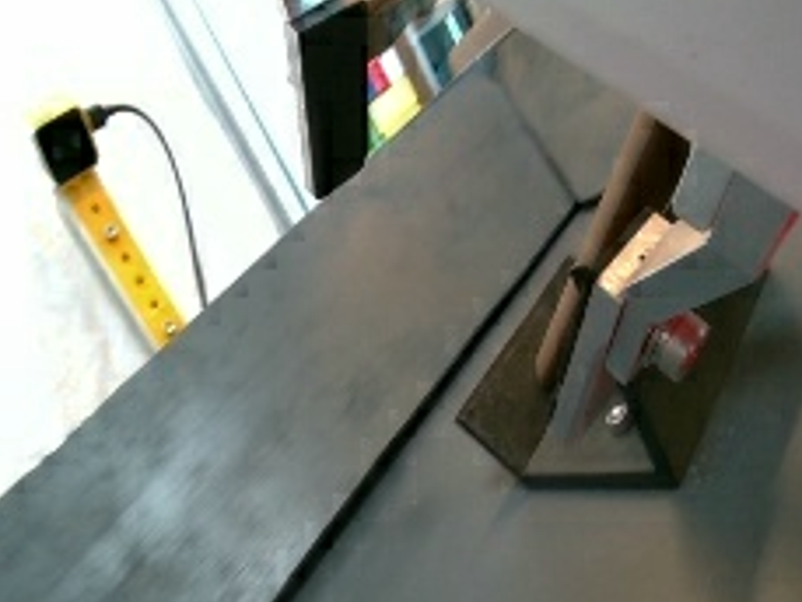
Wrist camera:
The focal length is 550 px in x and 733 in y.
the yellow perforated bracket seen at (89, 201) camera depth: 48 centimeters.
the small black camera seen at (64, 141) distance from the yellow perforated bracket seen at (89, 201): 4 centimeters.
